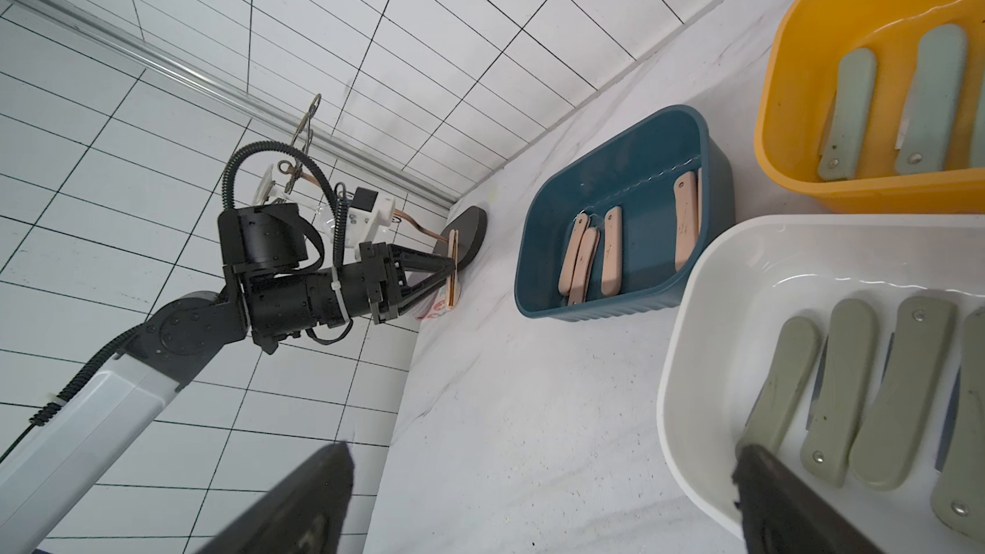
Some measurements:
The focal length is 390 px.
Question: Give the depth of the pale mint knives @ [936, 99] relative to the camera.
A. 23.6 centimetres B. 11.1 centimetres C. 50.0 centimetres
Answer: A.

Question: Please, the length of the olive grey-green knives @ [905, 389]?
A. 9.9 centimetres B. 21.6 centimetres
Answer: A.

